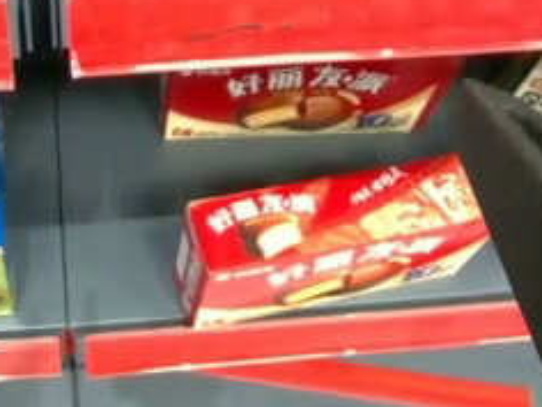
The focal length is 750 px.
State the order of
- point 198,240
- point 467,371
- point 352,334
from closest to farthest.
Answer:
point 198,240 < point 352,334 < point 467,371

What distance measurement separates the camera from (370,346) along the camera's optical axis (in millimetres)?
673

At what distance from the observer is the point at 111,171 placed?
0.659 meters

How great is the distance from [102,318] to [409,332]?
0.255 m

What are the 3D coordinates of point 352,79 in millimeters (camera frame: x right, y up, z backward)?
(66, 105, -653)

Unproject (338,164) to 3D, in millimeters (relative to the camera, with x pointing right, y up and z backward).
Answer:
(58, 36, -708)

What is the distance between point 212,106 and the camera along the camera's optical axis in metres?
0.655

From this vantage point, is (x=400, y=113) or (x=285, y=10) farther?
(x=400, y=113)

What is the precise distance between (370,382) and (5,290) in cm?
58.3

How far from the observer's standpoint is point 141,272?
626mm

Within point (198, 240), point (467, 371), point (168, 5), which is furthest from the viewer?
point (467, 371)

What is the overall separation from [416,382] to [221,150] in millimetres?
478

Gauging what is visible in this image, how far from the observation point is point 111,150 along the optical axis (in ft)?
2.191

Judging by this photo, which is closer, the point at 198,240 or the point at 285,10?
the point at 285,10

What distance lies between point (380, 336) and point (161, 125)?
10.07 inches

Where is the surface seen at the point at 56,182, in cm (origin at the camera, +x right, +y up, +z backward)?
(-18.8, 1.7, -64.5)

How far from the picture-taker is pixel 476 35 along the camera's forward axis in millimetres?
311

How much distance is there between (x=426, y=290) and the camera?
2.172 feet

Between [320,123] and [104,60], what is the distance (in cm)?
44.0

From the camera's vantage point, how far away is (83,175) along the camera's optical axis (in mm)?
652

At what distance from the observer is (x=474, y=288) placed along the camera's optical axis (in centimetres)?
67.3

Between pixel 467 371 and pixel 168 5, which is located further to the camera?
pixel 467 371

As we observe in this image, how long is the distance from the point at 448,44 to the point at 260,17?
0.077m
